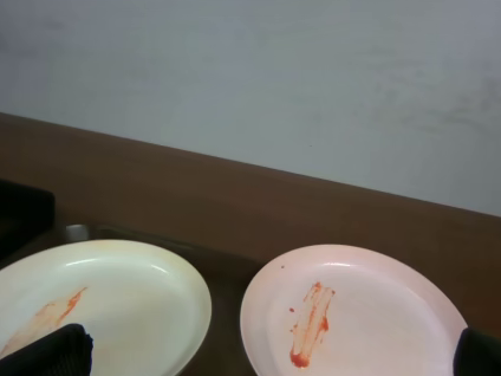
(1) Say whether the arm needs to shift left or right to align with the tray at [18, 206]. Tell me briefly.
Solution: Left.
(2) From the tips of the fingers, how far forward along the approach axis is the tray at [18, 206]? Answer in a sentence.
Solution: It's 30.3 cm.
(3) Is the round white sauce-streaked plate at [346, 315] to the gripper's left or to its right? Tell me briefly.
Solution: Looks like right.
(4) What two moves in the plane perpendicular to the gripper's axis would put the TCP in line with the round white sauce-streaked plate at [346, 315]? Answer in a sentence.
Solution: Shift 6.6 cm to the right and 15.9 cm down.
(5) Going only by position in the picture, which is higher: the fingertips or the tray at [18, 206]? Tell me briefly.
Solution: The tray at [18, 206] is higher in the picture.
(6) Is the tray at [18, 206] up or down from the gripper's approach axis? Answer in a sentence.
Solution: To aim directly at the tray at [18, 206], the end effector must shift, in its own frame, down.
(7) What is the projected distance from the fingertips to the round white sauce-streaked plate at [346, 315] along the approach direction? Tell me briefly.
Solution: Around 19.8 cm to go.
